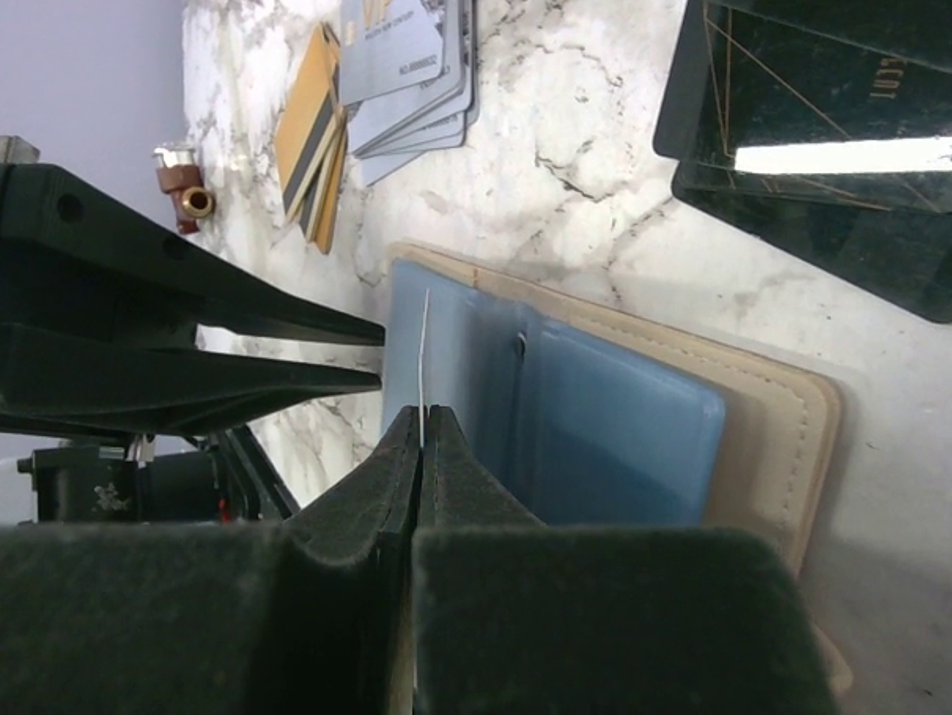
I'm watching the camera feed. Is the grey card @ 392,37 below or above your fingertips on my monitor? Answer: Above.
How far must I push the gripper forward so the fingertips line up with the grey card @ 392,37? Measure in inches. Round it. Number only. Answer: 5
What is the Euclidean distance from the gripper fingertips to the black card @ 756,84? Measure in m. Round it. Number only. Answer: 0.10
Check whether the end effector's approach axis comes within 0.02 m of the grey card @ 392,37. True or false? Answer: False.
